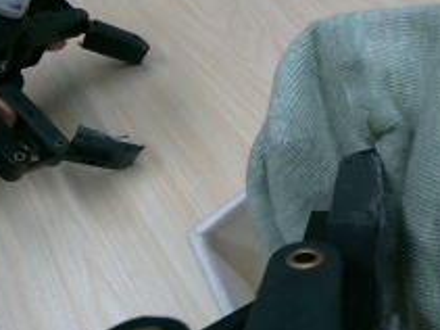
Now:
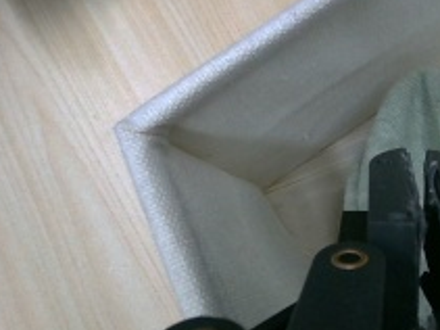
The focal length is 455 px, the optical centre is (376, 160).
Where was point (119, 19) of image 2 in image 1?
[148, 192]
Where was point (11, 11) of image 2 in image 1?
[71, 194]
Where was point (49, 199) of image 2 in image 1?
[90, 324]
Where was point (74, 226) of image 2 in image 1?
out of view
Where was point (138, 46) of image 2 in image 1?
[161, 209]
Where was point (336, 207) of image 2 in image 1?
hidden
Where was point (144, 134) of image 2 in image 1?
[202, 236]
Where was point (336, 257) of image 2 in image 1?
on the gripper
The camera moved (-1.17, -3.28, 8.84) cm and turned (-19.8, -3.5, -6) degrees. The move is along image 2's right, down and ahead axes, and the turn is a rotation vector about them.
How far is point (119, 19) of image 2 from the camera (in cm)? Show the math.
Match in image 1: (148, 192)
Lens distortion: small
With the camera's turn undone = (148, 192) rotated by (19.8, 3.5, 6) degrees = (179, 10)
Disparity in x = 179 - 119 = 60 px
Pixels from centre = 179 - 376 = -197 px
Depth = (focal length × move right - pixels from centre × move ahead) / disparity = (455 × (-1.17) - (-197) × 8.84) / 60 = (-532.35 - (-1741.48)) / 60 = 1209.13 / 60 = 20.2 cm
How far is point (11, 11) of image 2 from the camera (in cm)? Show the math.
Match in image 1: (71, 194)
Lens distortion: too large to triangulate
Depth by eye ≈ 20.6 cm
